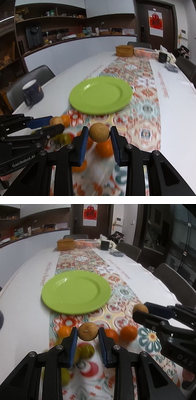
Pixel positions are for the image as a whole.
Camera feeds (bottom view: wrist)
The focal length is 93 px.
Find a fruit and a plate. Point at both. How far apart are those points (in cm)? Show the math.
Fruit: at (88, 331), depth ≈ 11.0 cm
Plate: at (76, 293), depth ≈ 28.8 cm
Offset across the image ≈ 8.1 cm
Depth offset = 28.8 - 11.0 = 17.8 cm
Total distance = √(offset across the image² + depth offset²) = √(8.1² + 17.8²) = 19.6 cm
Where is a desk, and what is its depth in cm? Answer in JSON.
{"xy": [28, 300], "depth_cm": 26.4}
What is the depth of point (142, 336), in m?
0.195
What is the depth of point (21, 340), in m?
0.171
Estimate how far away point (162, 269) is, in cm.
42.3
